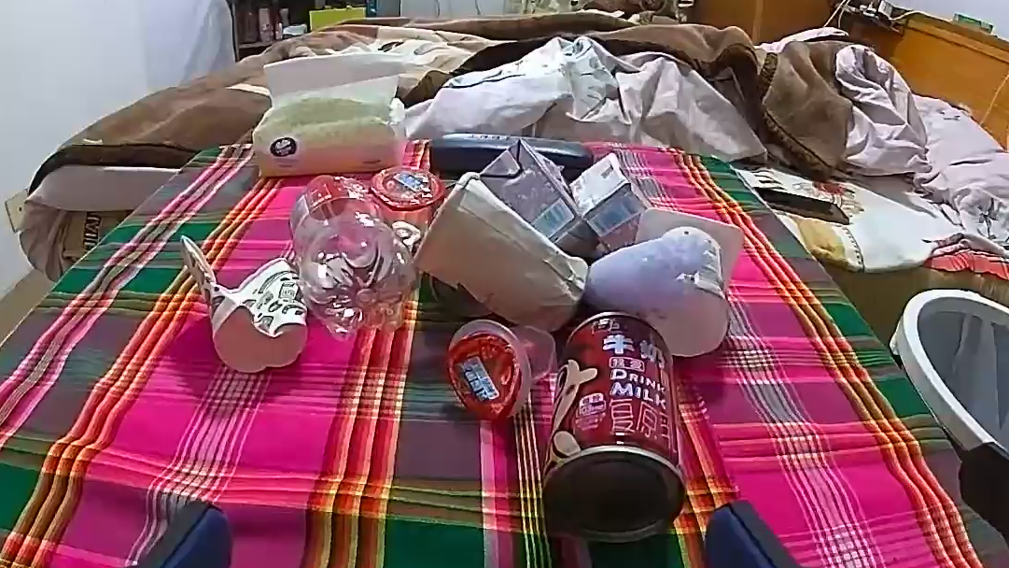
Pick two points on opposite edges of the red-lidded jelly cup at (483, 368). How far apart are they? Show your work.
Physical size ≈ 4.0 cm
Endpoints: (446, 358), (532, 382)
Size in the image = √((532 − 446)² + (382 − 358)²) = 89 px
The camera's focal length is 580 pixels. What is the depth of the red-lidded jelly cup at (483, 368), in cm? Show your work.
Distance = focal length × physical size ÷ size in the image = 580 × 4.0 ÷ 89 = 26.1 cm
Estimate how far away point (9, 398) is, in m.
0.251
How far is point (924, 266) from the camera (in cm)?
65.9
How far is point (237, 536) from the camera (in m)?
0.198
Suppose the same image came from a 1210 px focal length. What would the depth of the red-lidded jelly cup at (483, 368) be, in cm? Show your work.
Distance = focal length × physical size ÷ size in the image = 1210 × 4.0 ÷ 89 = 54.4 cm
